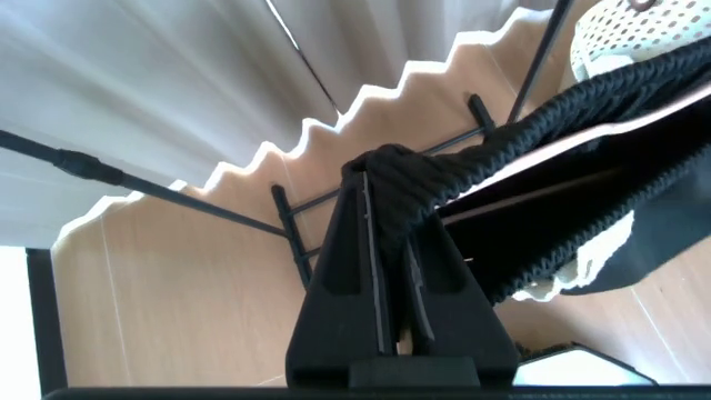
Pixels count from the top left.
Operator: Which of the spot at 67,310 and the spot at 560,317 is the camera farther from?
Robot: spot at 67,310
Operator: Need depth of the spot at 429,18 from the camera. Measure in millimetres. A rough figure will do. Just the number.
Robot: 1123
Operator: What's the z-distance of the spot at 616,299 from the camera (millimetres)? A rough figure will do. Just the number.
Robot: 1013
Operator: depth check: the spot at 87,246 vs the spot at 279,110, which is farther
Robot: spot at 87,246
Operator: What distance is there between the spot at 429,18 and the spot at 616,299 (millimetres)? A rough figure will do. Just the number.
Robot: 997
